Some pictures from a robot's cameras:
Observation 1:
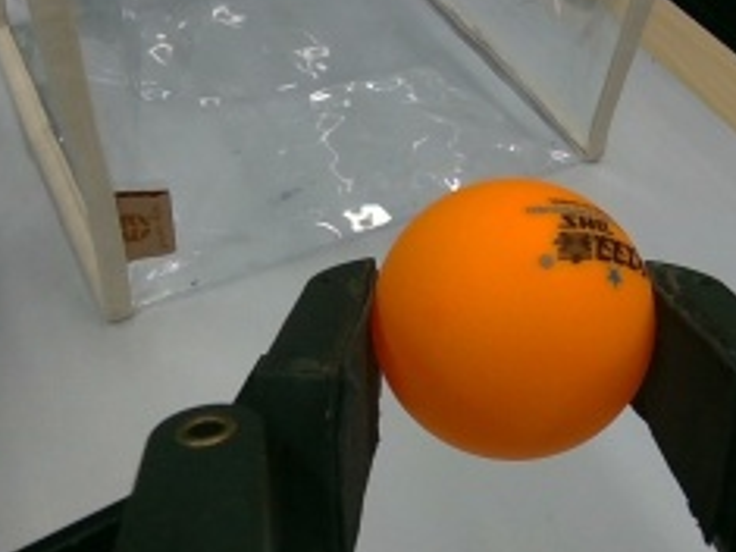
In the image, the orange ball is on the right.
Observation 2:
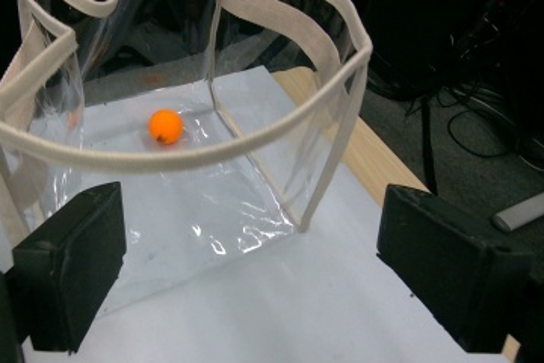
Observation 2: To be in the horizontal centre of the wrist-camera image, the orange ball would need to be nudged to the right.
